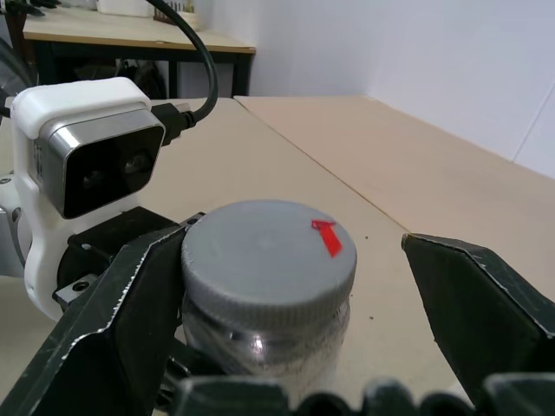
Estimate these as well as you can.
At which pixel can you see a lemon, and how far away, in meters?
I don't see a lemon.
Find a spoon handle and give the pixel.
I can't tell, because I don't see any spoon handle.
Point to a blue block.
This photo doesn't show any blue block.
